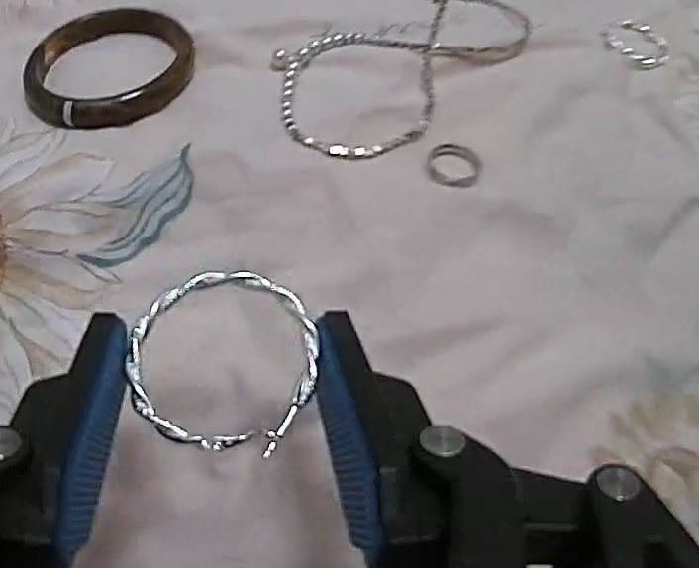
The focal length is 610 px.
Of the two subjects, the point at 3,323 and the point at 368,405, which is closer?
the point at 368,405

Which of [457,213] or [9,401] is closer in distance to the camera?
[9,401]

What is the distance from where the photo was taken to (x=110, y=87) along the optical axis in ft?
0.74

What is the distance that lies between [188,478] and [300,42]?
187 millimetres

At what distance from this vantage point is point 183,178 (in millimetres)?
203

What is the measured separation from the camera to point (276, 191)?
20.4 cm

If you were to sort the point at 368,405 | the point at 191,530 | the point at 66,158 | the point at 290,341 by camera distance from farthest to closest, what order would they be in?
the point at 66,158 → the point at 290,341 → the point at 191,530 → the point at 368,405

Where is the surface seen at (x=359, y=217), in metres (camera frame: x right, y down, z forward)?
(0.004, -0.022, 0.203)

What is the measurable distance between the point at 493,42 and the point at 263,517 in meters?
0.23

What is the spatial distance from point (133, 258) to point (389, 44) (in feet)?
0.49

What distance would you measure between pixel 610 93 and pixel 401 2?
11.2cm

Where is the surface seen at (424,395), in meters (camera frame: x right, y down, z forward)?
(0.022, 0.032, 0.173)

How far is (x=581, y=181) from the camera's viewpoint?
0.22m

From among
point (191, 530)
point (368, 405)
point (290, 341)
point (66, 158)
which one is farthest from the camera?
point (66, 158)

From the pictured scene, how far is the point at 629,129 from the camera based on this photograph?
243mm

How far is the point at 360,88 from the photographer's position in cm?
23.7

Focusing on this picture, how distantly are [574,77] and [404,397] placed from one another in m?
0.21

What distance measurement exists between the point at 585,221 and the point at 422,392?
0.304ft

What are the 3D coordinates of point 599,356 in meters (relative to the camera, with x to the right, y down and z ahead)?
(0.081, 0.026, 0.184)

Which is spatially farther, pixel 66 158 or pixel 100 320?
pixel 66 158

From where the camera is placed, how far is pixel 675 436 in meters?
0.17

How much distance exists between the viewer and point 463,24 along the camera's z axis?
0.27m

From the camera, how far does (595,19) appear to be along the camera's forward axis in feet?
0.95
